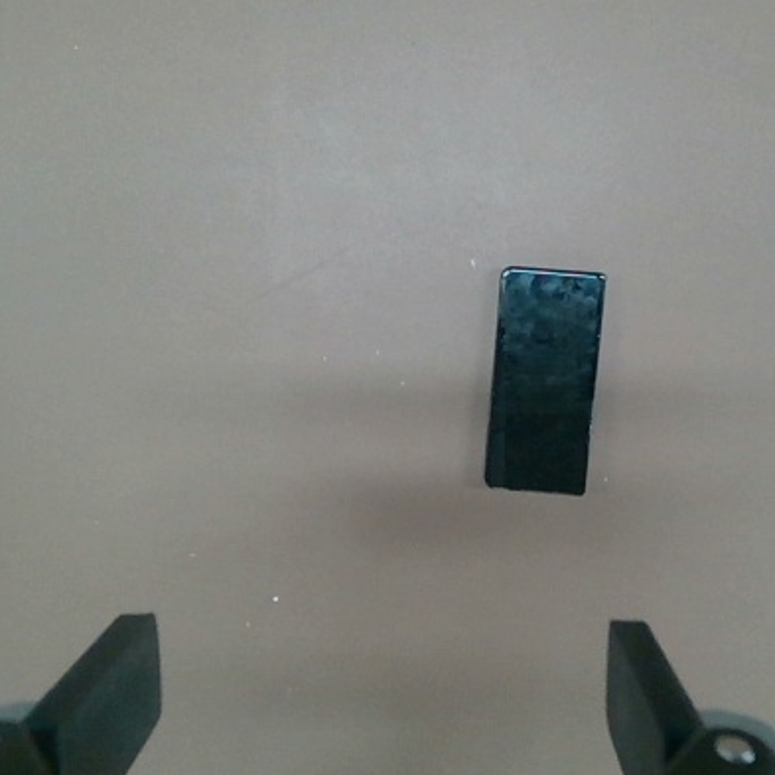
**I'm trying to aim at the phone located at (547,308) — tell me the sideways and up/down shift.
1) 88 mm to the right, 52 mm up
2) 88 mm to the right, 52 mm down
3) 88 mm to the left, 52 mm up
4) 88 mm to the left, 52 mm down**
1) 88 mm to the right, 52 mm up

